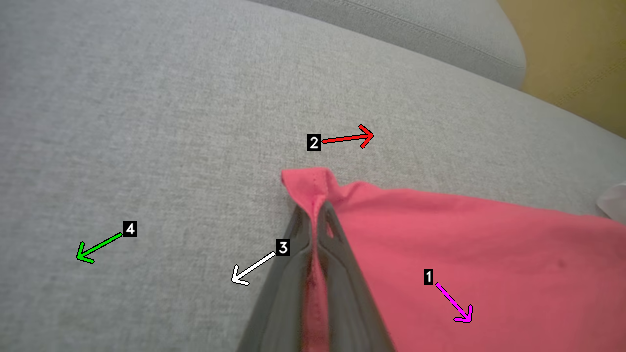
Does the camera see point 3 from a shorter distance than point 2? yes
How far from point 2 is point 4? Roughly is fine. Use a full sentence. The real-world distance between point 4 and point 2 is approximately 14 cm.
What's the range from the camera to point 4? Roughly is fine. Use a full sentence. The z-distance from the camera to point 4 is 8 cm.
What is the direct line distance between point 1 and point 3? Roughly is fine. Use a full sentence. Measured point to point, point 1 and point 3 are 10 cm apart.
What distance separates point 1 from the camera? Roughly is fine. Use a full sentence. The range from the camera to point 1 is 10 cm.
